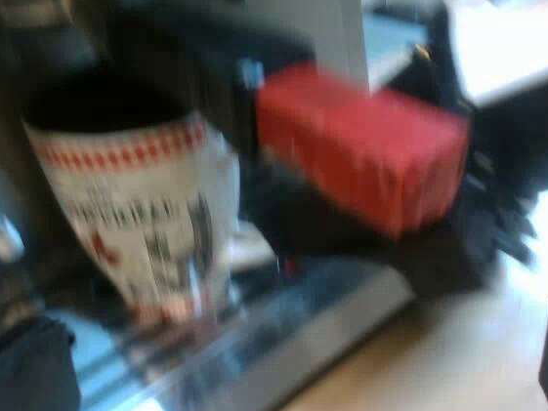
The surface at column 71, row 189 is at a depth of 22.3 centimeters.
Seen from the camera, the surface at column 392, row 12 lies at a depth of 63.3 centimeters.
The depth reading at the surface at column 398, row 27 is 47.9 centimeters.
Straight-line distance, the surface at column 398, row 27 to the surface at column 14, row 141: 31.7 centimeters.
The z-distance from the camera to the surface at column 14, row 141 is 28.1 centimeters.
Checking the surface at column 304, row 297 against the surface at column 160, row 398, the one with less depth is the surface at column 160, row 398.
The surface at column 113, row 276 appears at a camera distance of 25.9 centimeters.
